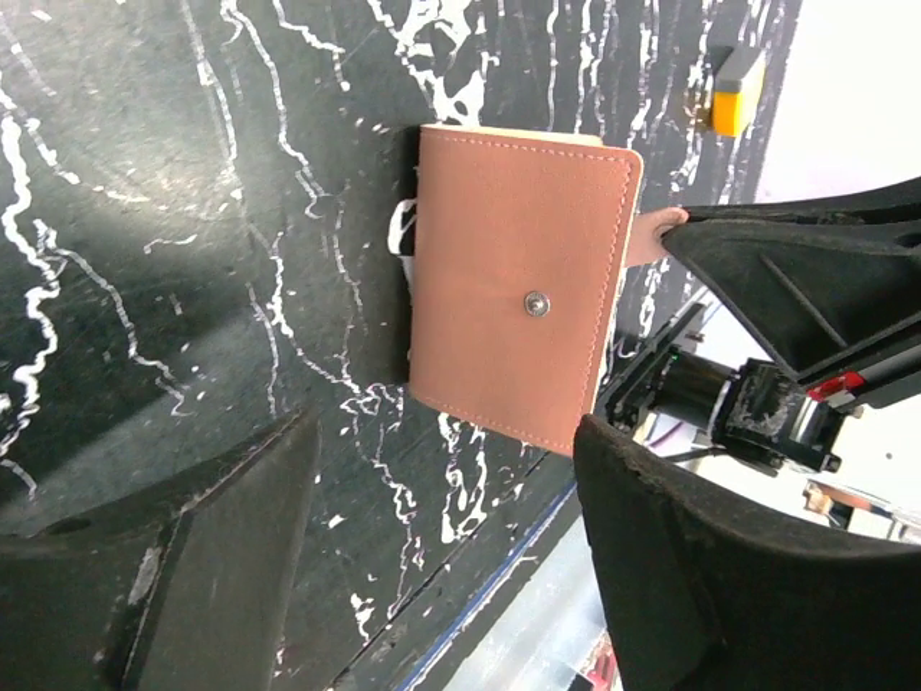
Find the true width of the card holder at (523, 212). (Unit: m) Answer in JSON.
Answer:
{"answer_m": 0.073}
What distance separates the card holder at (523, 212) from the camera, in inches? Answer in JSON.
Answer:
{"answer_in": 7.2}
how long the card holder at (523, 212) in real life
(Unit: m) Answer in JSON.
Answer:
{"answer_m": 0.105}
